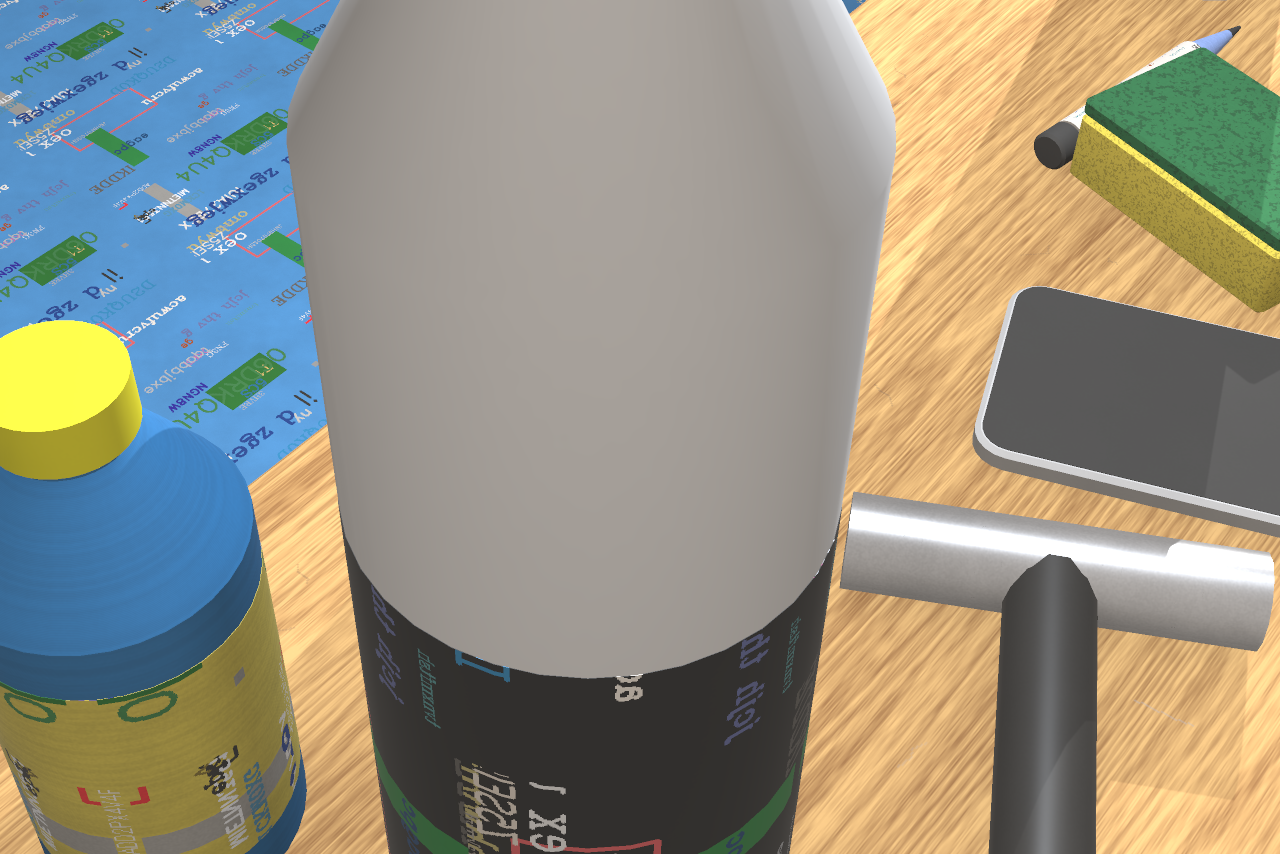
distance from the hammer at (1054, 631) to the spot at (987, 610) is roughly 3 cm
Of the spot at (235, 454) and the spot at (1083, 834), the one nearer the lens is the spot at (1083, 834).
Between the bottle at (133, 619) and the spot at (987, 610), the one lying at greater depth is the spot at (987, 610).
Between the spot at (587, 471) and the spot at (178, 160), the greater distance from the camera belongs to the spot at (178, 160).
